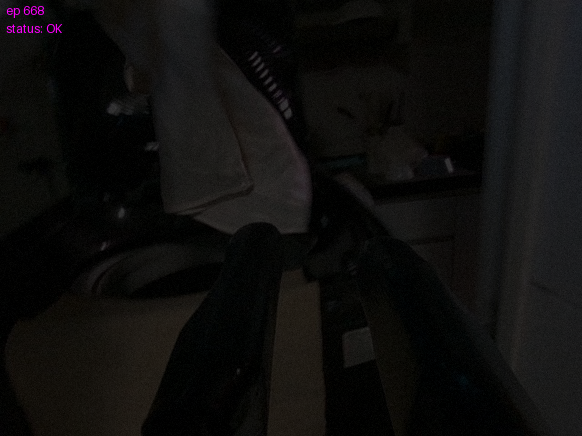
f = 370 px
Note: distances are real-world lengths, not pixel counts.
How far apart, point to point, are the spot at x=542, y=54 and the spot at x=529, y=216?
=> About 5.1 inches, straight-line.
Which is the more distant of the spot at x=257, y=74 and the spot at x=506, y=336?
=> The spot at x=257, y=74 is the more distant one.
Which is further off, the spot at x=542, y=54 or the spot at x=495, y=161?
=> The spot at x=495, y=161 is further.
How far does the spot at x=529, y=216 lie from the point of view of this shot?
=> It's 12.3 inches away.
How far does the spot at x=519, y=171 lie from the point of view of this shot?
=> That's 12.3 inches.
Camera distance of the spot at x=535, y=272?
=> Its depth is about 12.6 inches.
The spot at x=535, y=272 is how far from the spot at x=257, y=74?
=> Around 21.8 inches, point to point.
